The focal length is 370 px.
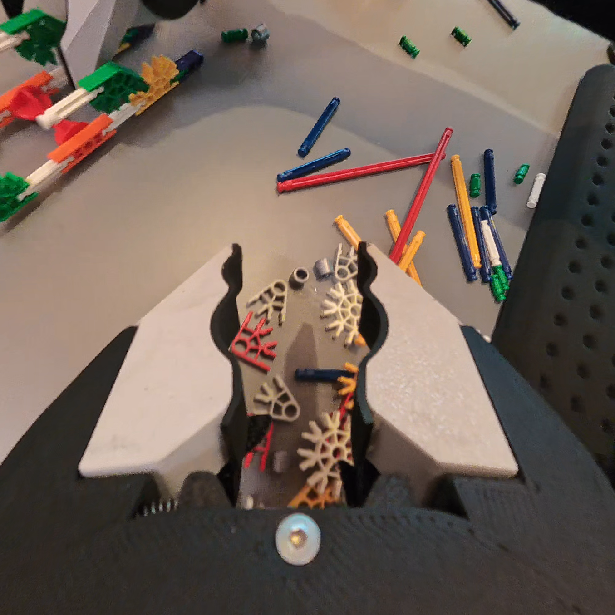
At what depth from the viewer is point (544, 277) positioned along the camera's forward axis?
24.0 centimetres

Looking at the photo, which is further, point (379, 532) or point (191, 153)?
point (191, 153)

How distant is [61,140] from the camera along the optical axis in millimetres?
180

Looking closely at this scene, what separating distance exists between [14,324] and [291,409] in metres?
0.136

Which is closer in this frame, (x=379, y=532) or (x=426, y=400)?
(x=379, y=532)

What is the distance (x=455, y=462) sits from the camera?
6.5 centimetres

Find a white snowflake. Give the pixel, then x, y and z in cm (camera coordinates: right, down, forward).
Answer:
[339, 307], at (1.8, -0.1, 20.7)

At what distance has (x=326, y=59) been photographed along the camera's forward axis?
255mm

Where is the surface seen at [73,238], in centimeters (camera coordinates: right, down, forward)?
(-11.8, -3.6, 18.0)

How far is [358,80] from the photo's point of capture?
0.850 feet

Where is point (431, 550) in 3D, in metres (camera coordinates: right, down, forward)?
(0.016, 0.031, 0.051)

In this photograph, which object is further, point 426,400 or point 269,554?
point 426,400

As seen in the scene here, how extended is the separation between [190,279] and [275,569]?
0.079 metres

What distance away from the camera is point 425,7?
0.984 feet

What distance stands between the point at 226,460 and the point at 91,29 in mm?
188

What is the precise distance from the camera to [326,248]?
22.0 cm

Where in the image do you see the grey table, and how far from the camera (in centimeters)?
(148, 217), 19.3 centimeters

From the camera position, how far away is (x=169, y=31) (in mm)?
223

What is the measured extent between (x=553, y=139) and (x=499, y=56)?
0.290 ft
